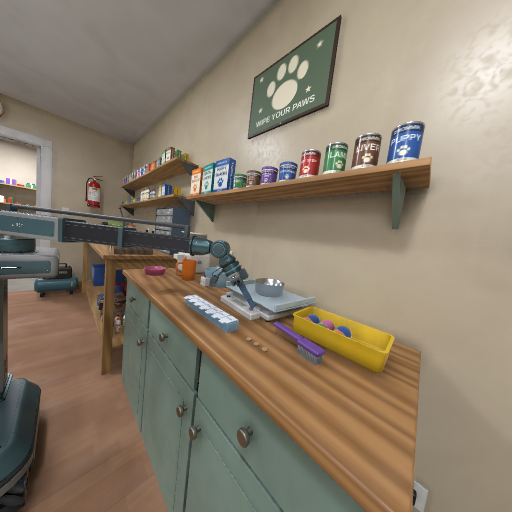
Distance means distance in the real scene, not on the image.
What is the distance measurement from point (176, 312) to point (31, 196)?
5.88 metres

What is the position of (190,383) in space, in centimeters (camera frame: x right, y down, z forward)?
(-21.0, 40.9, 58.2)

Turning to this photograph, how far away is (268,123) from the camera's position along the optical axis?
3.465 ft

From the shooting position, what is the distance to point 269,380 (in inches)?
15.25

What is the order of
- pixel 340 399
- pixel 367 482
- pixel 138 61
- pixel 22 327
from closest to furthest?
pixel 367 482 < pixel 340 399 < pixel 138 61 < pixel 22 327

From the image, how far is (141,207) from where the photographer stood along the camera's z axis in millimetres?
2742

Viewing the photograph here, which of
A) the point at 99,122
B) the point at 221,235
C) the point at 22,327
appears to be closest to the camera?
the point at 221,235

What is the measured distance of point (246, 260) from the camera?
1.19 meters

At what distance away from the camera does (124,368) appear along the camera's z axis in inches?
46.05

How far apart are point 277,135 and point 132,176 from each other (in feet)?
7.81

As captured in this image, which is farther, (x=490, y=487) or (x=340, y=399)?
(x=490, y=487)

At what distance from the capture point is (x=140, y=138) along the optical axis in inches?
113.75

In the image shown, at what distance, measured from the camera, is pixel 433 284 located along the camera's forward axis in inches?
23.08

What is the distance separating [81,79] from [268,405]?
10.094 ft

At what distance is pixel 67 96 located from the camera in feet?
6.87

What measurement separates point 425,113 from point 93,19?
2.15m

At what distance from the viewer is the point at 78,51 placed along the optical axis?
1.51 metres

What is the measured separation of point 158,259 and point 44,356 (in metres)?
1.19

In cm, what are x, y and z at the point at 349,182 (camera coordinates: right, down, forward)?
(32.6, -25.6, 63.3)

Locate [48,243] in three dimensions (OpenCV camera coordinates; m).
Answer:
(-2.989, -0.180, 2.612)

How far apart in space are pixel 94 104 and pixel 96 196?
1.21 m

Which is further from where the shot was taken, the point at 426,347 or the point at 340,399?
the point at 426,347

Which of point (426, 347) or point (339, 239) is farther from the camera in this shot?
point (339, 239)
